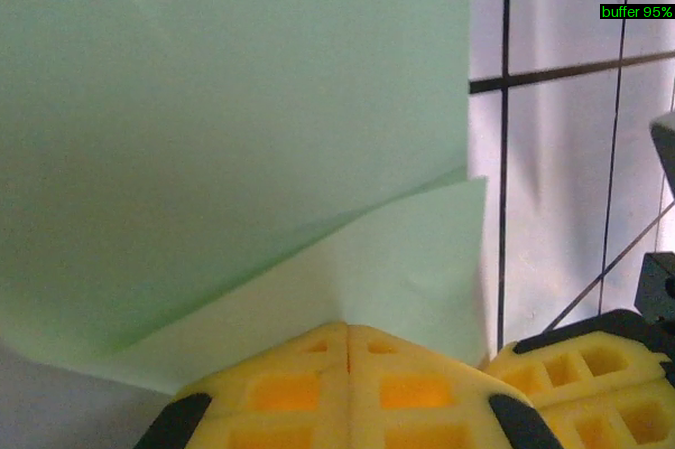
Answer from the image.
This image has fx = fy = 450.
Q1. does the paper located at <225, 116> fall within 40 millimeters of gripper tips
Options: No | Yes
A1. No

